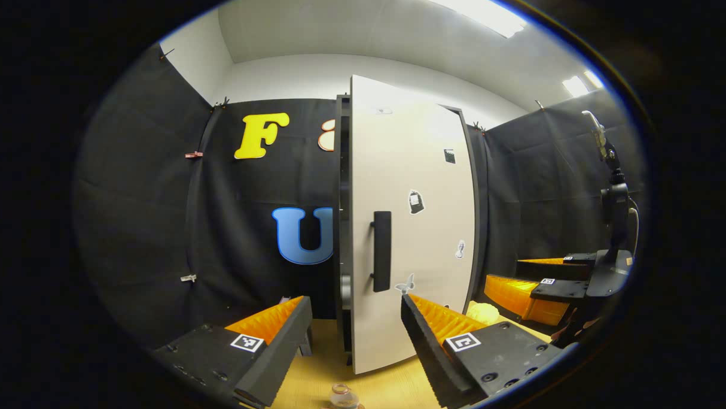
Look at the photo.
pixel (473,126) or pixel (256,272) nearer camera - Pixel (256,272).
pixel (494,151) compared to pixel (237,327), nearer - Pixel (237,327).
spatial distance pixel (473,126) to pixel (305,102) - 1.186m.
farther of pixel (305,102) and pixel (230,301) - Pixel (305,102).
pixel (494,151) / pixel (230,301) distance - 1.940m.
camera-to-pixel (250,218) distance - 0.780m.
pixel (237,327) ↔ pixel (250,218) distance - 0.842m.
